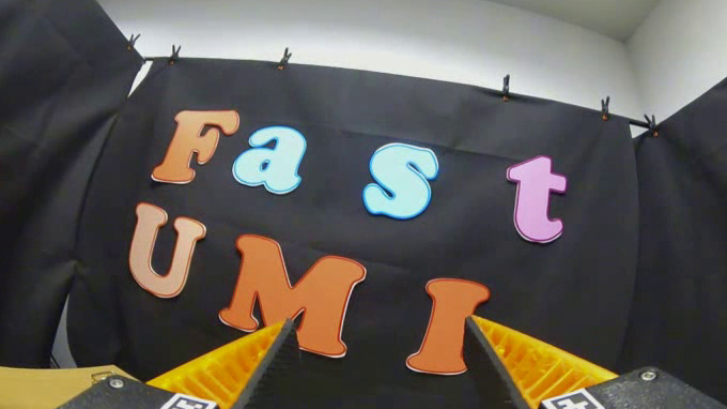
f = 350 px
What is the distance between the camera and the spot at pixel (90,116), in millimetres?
approx. 966 mm
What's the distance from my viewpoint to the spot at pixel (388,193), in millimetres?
approx. 842 mm
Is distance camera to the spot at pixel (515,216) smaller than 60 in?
yes
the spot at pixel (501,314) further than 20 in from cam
yes
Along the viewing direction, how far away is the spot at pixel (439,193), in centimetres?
approx. 82.7 cm
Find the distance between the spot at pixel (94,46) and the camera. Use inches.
approx. 35.1 in
